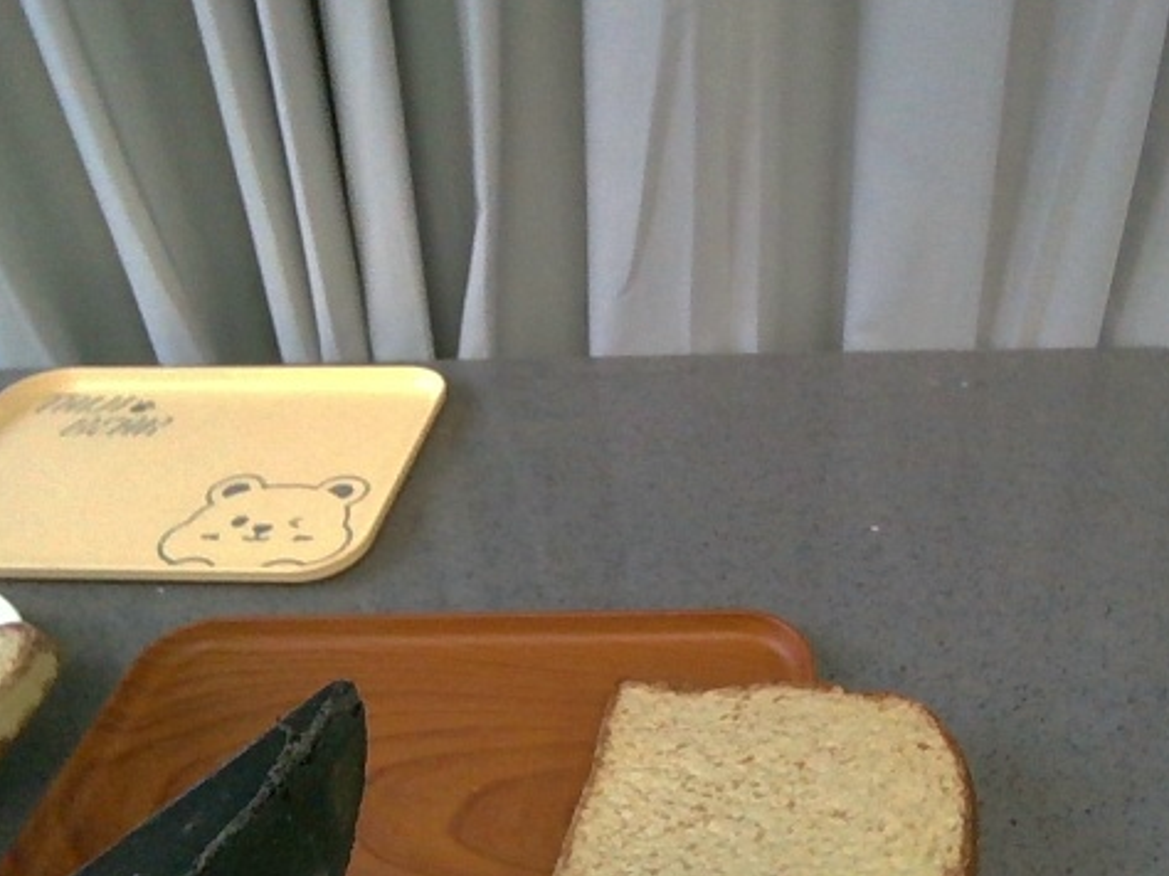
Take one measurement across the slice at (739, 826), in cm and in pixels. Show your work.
Real size: about 14.4 cm
Edges: (571, 822), (975, 833)
Size in the image = sqrt((975 - 571)^2 + (833 - 822)^2) = 404 px
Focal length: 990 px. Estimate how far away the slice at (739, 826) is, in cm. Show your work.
Depth = focal length * real size / size in the image = 990 * 14.4 / 404 = 35.3 cm
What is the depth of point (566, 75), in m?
0.62
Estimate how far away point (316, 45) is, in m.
0.60
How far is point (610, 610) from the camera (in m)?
0.48
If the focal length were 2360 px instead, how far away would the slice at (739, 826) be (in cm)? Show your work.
Depth = focal length * real size / size in the image = 2360 * 14.4 / 404 = 84.1 cm
